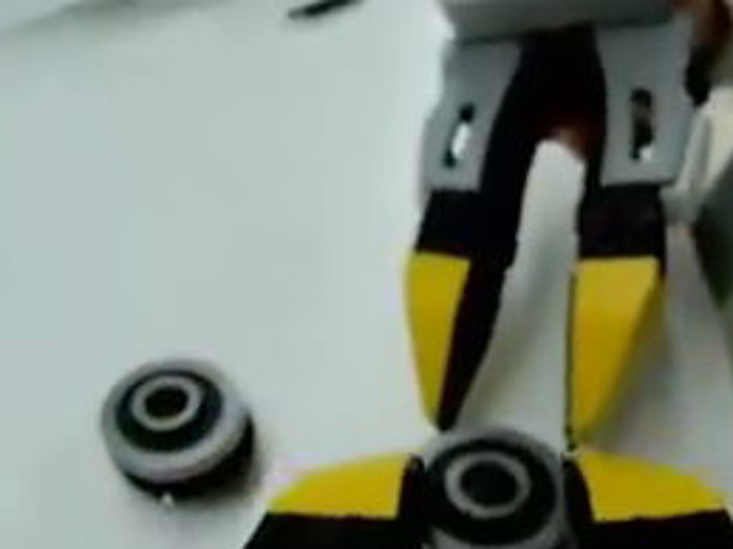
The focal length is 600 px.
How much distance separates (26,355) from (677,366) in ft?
0.748

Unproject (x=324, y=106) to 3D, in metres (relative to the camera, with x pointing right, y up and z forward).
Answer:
(-0.030, 0.109, 0.383)

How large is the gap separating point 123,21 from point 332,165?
0.499 m

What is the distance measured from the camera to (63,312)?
8.43 inches

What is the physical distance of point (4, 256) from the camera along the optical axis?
243mm

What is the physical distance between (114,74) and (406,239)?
1.132 ft

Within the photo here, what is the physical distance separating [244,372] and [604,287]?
4.50 inches

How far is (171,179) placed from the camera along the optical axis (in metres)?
0.301

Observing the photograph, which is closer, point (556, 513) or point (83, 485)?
point (556, 513)

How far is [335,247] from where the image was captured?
24.9cm

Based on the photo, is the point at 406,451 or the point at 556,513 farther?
the point at 406,451

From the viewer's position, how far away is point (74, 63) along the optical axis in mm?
497

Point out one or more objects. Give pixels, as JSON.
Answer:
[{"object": "black rubber ring", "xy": [493, 505]}]

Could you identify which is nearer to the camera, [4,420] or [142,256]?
[4,420]

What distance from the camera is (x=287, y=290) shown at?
0.227 m

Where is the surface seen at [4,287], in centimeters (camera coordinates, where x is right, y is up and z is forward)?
(-15.6, -1.2, 22.5)

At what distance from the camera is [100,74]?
1.508 ft

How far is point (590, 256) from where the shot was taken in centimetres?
14.4
